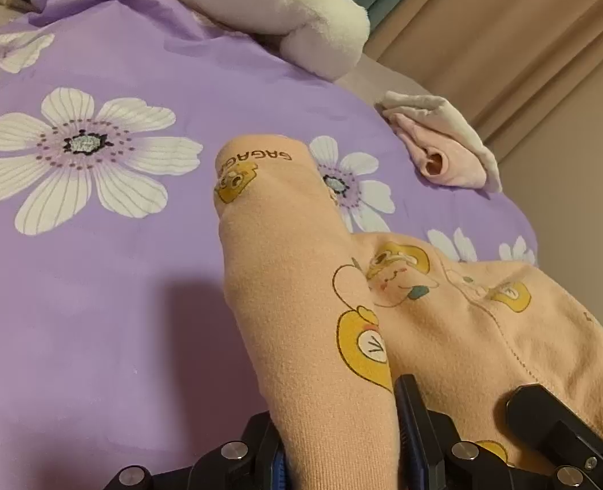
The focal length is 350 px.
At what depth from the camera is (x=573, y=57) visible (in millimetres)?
1111

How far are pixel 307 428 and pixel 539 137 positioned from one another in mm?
1810

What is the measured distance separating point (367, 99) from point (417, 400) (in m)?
0.822

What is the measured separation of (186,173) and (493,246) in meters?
0.670

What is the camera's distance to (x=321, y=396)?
0.276 ft

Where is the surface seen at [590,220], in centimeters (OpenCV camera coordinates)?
(109.1, -14.1, 102.5)

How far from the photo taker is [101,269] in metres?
0.229

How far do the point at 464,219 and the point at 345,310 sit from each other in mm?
664

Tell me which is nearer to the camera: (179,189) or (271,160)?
(271,160)

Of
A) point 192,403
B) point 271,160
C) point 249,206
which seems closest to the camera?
point 249,206

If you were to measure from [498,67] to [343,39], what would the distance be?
44.92 inches

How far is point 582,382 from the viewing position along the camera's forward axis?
11.9 centimetres

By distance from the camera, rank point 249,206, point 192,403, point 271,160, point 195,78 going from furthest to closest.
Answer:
point 195,78 → point 192,403 → point 271,160 → point 249,206

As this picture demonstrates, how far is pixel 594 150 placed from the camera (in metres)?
1.084

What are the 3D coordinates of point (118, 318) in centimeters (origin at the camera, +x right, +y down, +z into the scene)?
(-12.5, 4.4, 21.2)

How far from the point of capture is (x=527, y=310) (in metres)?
0.144

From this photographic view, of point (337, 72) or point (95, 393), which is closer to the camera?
point (95, 393)

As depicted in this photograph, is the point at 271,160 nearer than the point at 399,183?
Yes

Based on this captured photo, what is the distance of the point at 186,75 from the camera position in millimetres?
487

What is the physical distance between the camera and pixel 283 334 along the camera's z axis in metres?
0.096

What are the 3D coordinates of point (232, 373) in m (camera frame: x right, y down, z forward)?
(-0.050, 0.087, 0.231)

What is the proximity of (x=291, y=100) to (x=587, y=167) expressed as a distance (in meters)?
1.297

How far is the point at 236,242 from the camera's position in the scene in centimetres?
12.5
